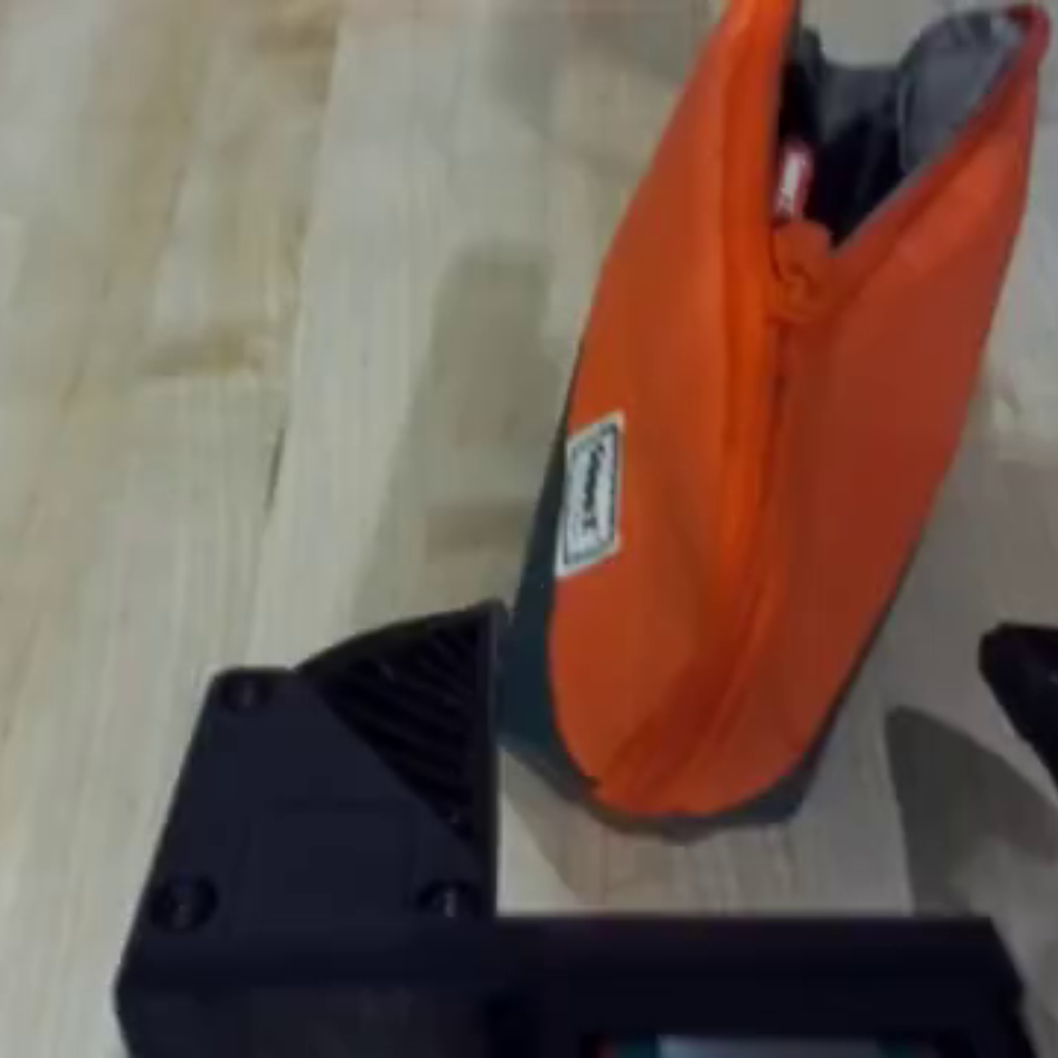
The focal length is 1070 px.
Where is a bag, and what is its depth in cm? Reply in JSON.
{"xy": [818, 230], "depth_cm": 20.6}
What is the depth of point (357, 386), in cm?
31.7
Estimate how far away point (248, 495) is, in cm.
30.1
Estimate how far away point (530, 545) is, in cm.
28.2
